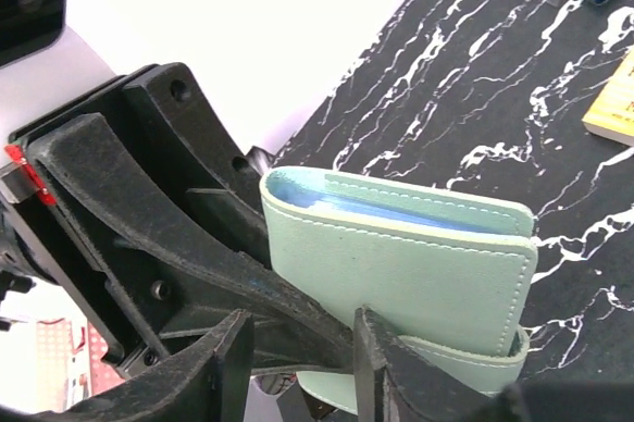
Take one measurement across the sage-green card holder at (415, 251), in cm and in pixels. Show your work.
Real size: about 7.3 cm
Opposite edges: (271, 258), (524, 302)
Size in the image = sqrt((524 - 271)^2 + (302 - 258)^2) = 257 px
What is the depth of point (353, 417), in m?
0.46
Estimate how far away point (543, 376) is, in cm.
34.7
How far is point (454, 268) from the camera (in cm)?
11.9
